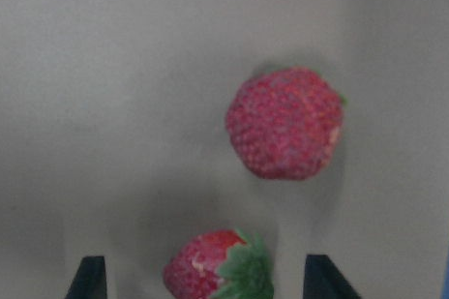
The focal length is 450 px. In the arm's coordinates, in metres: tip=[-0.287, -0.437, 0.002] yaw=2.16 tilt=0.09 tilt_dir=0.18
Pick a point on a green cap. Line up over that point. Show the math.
Green cap: at (248, 275)
Spot straight below the gripper: (205, 278)
Gap right in the image ≈ 0.012 m
Gap up in the image ≈ 0.015 m
Image right, in the arm's axes = (cos(yaw), sin(yaw)) = (cos(2.16), sin(2.16)) = (-0.556, 0.831)
Image up, in the arm's axes = (-sin(yaw), cos(yaw)) = (-0.831, -0.556)
Move = gap right × image right + gap up × image up = 0.012 × (-0.556, 0.831) + 0.015 × (-0.831, -0.556) = (-0.019, 0.002) m
Goal = tip + move = (-0.287, -0.437) + (-0.019, 0.002) = (-0.306, -0.435) m
Length of the move = √((-0.019)² + 0.002²) = 0.019 m
Lined up already (within 0.02 m)? 0.019 < 0.02, so yes
